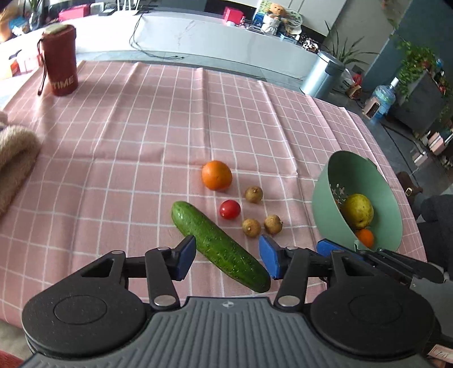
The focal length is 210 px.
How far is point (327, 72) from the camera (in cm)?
129.2
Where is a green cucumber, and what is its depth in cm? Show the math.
Position in the image: (214, 244)
Edges: (209, 260), (229, 236)
Size in the image = sqrt((229 - 209)^2 + (260 - 236)^2) = 31 px
Real size ≈ 3.6 cm
Distance = focal length * real size / size in the image = 210 * 3.6 / 31 = 24.4 cm
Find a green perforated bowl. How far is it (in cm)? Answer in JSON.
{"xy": [348, 174], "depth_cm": 36.5}
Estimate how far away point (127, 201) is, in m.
0.26
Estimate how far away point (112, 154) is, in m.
0.29
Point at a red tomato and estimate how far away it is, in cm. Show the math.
Position in the image: (230, 209)
Edges: (219, 209), (240, 209)
Size in the image = 240 - 219 = 21 px
Real size ≈ 2.8 cm
Distance = focal length * real size / size in the image = 210 * 2.8 / 21 = 28.0 cm
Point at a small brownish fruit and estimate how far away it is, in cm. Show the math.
Position in the image: (250, 226)
Edges: (251, 218), (251, 237)
Size in the image = 237 - 218 = 19 px
Real size ≈ 2.4 cm
Distance = focal length * real size / size in the image = 210 * 2.4 / 19 = 26.5 cm
